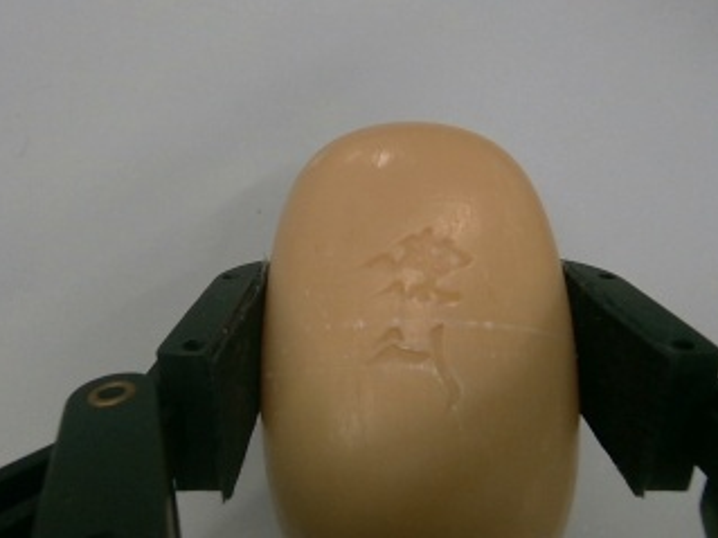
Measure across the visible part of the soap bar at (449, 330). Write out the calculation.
Actual size ≈ 5.2 cm
Edges: (264, 330), (570, 330)
Apparent size = 570 - 264 = 306 px
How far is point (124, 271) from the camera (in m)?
0.14
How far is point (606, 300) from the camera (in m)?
0.08
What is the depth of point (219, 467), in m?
0.07
